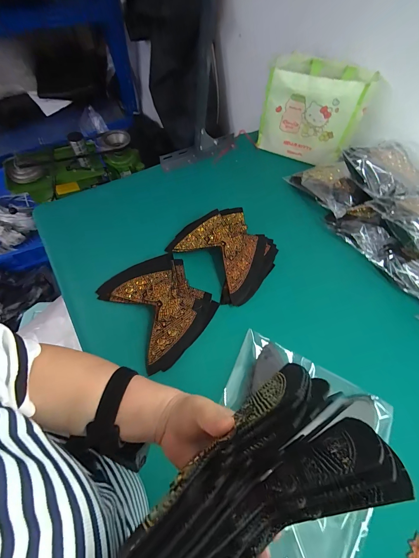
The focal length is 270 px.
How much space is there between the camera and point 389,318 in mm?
692

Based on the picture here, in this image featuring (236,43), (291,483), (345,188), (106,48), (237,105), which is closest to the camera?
(291,483)

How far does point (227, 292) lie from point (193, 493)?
0.425 metres

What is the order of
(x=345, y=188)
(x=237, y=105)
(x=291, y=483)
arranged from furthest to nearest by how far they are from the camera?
(x=237, y=105), (x=345, y=188), (x=291, y=483)

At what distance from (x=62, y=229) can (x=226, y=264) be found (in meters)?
0.496

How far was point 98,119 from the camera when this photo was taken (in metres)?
1.558

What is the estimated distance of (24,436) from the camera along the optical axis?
21.3cm

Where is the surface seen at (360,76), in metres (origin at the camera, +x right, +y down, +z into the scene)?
(0.391, -0.524, 0.690)

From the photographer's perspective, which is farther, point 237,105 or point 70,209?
point 237,105

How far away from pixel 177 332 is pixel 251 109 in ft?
3.802

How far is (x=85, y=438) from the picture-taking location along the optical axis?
30.3cm

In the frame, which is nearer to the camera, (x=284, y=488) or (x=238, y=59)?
(x=284, y=488)

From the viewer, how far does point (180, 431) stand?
10.58 inches

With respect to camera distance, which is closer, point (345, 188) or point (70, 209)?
point (345, 188)

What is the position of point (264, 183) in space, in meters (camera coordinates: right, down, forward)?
(0.170, -0.295, 0.831)

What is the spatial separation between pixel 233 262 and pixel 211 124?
1037 mm

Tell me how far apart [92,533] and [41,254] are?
1328 mm

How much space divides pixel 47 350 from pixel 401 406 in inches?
27.82

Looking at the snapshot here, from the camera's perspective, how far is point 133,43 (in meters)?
1.410

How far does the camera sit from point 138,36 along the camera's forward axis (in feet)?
4.440

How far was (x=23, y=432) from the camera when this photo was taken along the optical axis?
0.214m

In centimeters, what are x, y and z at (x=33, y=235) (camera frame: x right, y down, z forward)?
(-94.5, -23.5, 143.5)

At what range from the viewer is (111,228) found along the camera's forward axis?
2.712 feet
